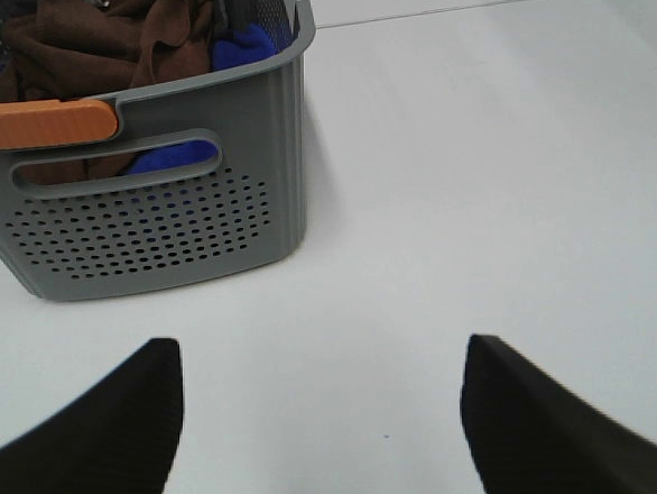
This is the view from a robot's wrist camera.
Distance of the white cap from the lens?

There isn't a white cap in this view.

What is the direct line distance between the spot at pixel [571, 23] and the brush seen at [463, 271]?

I can't tell, because I don't see any brush.

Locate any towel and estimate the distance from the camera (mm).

[88, 42], 439 mm

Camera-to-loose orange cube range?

I don't see any loose orange cube in this image.

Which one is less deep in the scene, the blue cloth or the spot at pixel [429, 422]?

The spot at pixel [429, 422]

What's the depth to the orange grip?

286 mm

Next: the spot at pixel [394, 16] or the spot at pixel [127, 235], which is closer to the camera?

The spot at pixel [127, 235]

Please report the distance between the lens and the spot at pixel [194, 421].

375 mm

